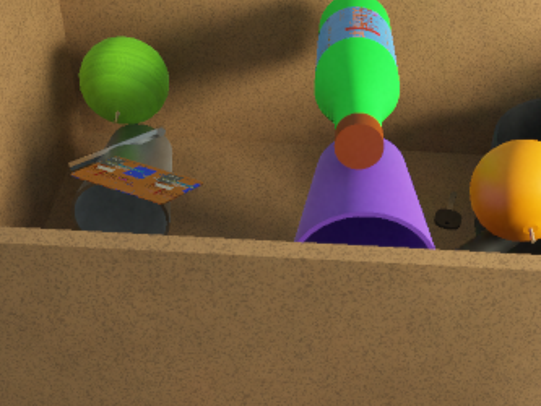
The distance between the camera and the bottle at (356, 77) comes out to 0.516 metres.
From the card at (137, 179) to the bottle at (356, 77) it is 0.195 metres.
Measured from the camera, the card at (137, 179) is 0.610 metres away.
